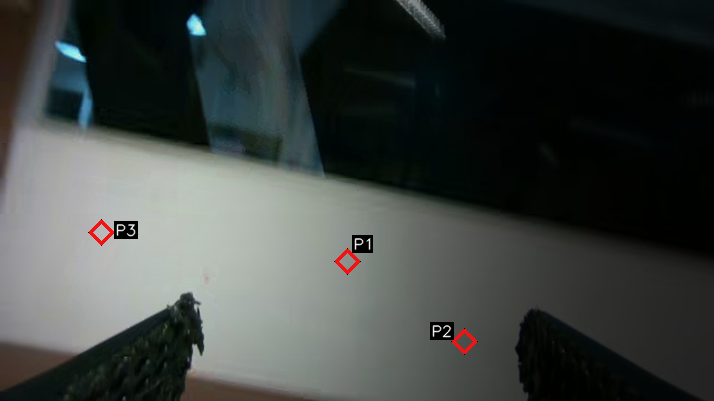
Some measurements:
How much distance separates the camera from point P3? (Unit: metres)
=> 0.596 m
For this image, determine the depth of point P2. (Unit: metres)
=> 0.627 m
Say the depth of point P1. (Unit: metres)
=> 0.623 m
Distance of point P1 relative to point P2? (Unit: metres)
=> 0.247 m
